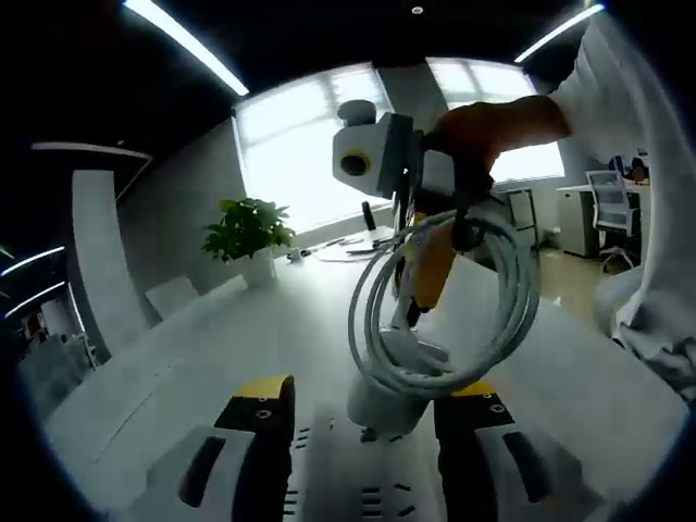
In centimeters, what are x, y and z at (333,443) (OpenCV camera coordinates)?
(-1.8, 12.0, 12.8)

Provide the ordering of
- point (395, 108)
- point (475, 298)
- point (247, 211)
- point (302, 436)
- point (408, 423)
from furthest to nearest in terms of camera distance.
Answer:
point (395, 108) > point (247, 211) > point (475, 298) > point (302, 436) > point (408, 423)

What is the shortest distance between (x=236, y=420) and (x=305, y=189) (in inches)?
93.34

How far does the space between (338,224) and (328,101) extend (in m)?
1.396

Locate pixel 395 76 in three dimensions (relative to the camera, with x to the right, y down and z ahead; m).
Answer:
(0.398, -2.168, 1.849)

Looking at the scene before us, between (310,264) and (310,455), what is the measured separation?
0.839 meters

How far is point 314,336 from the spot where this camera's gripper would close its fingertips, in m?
0.191

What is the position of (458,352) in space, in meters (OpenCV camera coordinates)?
(0.089, 0.073, 0.184)

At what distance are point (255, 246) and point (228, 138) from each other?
2145 mm

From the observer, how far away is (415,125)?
6.575 feet

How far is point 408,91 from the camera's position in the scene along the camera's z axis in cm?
190.2

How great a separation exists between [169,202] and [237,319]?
2784 mm

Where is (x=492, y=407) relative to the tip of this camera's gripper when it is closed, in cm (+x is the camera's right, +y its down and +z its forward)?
(5.2, 0.0, -6.0)

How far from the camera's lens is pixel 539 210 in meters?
2.170

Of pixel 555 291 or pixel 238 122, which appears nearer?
pixel 555 291

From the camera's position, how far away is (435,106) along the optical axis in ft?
6.367

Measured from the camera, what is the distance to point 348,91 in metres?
1.944

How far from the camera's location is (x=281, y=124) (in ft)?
6.607

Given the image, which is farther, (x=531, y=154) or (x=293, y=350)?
(x=531, y=154)

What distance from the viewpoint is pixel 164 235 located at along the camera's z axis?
2.118 m

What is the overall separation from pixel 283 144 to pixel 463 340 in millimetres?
2518

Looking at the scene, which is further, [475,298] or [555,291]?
[555,291]

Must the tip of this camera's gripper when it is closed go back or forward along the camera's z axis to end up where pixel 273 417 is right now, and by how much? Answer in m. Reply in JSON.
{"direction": "back", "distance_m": 0.054}

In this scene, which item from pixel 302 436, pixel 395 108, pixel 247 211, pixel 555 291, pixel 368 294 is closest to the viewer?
pixel 302 436

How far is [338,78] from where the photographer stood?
6.209ft

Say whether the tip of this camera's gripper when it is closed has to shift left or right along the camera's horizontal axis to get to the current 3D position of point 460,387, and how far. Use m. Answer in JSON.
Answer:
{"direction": "right", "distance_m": 0.042}

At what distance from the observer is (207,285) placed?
2.306 metres
